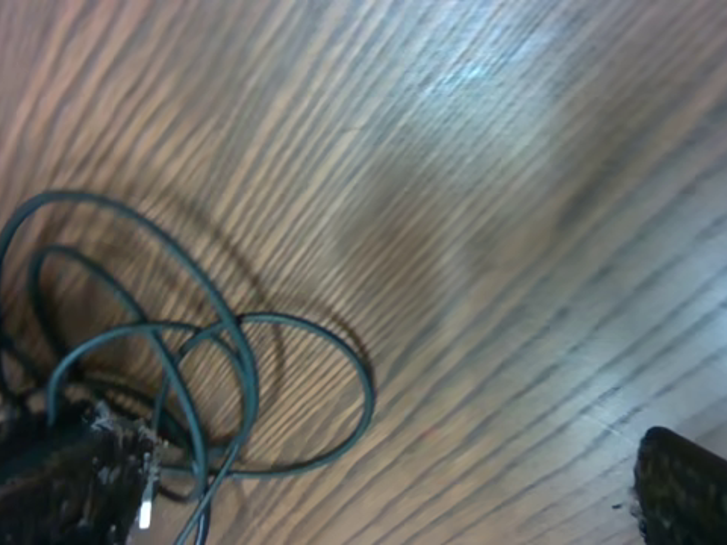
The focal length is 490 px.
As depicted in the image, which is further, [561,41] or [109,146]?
[109,146]

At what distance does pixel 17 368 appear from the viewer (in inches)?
9.96

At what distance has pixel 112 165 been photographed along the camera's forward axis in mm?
187

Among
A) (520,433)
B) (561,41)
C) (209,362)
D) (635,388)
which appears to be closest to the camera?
(561,41)

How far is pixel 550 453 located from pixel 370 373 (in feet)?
0.229

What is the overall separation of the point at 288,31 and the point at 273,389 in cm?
13.2

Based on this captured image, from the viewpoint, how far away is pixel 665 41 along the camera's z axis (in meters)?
0.115

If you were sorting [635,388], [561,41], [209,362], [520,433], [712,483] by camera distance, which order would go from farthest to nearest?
[209,362]
[520,433]
[635,388]
[561,41]
[712,483]

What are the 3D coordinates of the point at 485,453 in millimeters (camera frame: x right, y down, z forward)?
(45, 67, 178)

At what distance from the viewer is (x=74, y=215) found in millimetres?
203

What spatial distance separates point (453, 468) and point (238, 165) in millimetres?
136

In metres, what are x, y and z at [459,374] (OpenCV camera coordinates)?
(0.034, 0.036, 0.169)

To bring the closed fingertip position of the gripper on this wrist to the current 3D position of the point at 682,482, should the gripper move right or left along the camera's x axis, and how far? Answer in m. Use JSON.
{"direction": "right", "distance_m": 0.045}

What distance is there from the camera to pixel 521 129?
13.4 centimetres

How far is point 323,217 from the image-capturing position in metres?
0.165

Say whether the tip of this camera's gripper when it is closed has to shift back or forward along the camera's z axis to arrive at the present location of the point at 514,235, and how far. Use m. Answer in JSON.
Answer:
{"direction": "forward", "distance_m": 0.051}

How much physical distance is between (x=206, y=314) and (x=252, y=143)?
0.073m

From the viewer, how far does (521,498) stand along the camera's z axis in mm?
179

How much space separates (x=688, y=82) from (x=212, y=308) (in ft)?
0.566

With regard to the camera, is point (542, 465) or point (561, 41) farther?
point (542, 465)

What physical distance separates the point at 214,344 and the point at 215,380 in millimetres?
18

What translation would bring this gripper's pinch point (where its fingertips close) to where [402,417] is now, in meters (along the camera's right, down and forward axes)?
(0.008, 0.020, 0.090)

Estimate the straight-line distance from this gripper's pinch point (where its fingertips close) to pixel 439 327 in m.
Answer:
0.075

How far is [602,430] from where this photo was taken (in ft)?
0.519

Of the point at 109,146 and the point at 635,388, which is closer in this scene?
the point at 635,388

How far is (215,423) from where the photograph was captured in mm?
221

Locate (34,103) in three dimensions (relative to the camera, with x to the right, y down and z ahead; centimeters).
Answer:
(-12.2, -6.3, 18.9)
